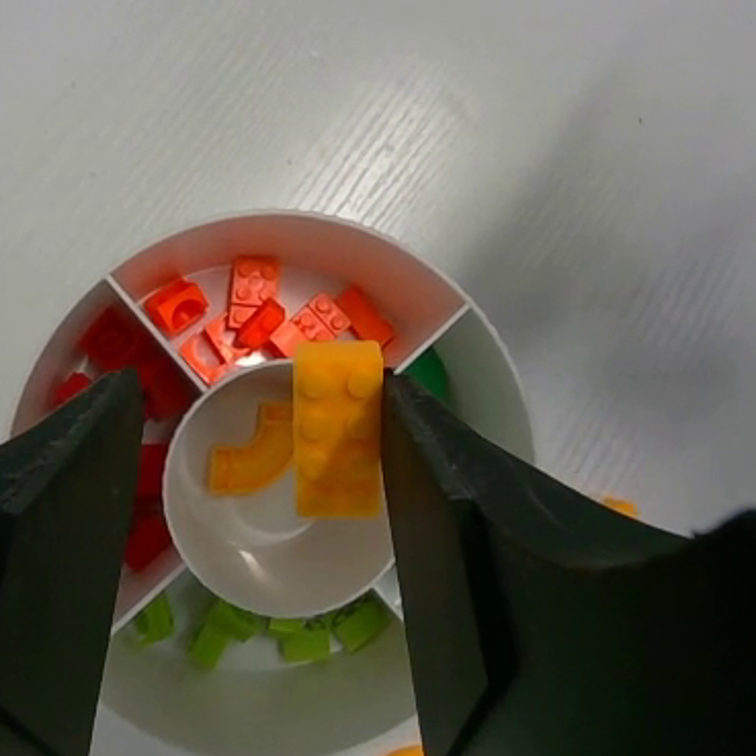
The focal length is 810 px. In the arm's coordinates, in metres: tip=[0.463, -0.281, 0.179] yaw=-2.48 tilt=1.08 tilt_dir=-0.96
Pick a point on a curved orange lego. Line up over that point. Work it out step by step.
Curved orange lego: pixel (240, 470)
Where the gripper would land: (243, 410)
Gap right in the picture ≈ 0.000 m
Gap up in the picture ≈ -0.015 m
Picture right, in the arm's axes = (cos(yaw), sin(yaw)) = (cos(-2.48), sin(-2.48)) = (-0.789, -0.614)
Picture up, in the arm's axes = (-sin(yaw), cos(yaw)) = (0.614, -0.789)
Move = gap right × picture right + gap up × picture up = 0.000 × (-0.789, -0.614) + (-0.015) × (0.614, -0.789) = (-0.009, 0.012) m
Goal = tip + move = (0.463, -0.281) + (-0.009, 0.012) = (0.454, -0.269) m
Length of the move = √((-0.009)² + 0.012²) = 0.015 m
Lined up already (within 0.02 m)? 0.015 < 0.02, so yes
